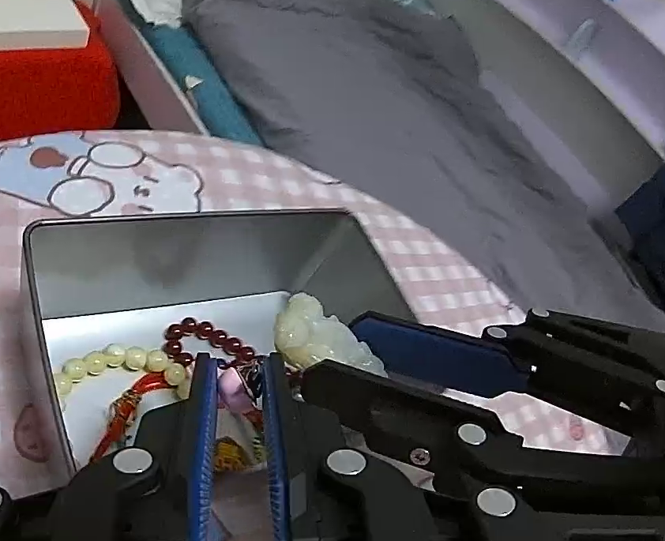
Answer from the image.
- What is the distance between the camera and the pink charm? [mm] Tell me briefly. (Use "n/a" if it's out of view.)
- The camera sees the pink charm at a depth of 123 mm.
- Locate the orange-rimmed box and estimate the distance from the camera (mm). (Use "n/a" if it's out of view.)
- n/a
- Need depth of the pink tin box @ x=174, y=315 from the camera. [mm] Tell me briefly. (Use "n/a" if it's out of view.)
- n/a
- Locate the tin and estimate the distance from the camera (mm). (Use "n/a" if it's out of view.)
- x=192, y=241, 182 mm
